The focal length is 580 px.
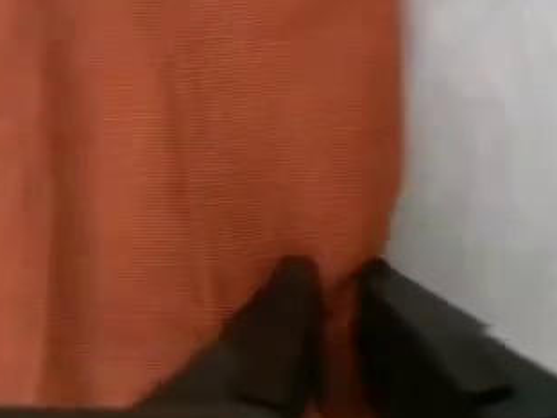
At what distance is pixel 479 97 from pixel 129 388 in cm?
8.3

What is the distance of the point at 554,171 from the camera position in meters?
0.102

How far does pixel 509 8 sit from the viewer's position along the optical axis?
0.101 m

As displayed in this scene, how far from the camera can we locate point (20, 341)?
0.109 m

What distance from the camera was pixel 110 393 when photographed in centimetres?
10.8

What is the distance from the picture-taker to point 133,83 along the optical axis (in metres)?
0.104

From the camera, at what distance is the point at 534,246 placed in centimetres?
10.4

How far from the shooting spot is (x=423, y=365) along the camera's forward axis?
72 millimetres

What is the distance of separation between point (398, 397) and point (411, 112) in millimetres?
50

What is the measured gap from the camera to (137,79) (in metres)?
0.104

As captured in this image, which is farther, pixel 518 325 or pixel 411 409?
pixel 518 325

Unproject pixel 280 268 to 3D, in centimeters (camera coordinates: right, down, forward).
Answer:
(0.0, 1.0, 10.3)

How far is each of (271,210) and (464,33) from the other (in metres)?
0.047

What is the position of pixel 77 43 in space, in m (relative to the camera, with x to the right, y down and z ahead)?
(-0.037, -0.030, 0.105)

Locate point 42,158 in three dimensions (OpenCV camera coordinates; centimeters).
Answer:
(-4.4, -0.9, 10.8)

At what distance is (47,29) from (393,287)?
0.077 m

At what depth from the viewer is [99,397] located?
0.357 ft

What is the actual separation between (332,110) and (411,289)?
3.4 centimetres

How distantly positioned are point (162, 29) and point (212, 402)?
7.0 centimetres

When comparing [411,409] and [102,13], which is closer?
[411,409]
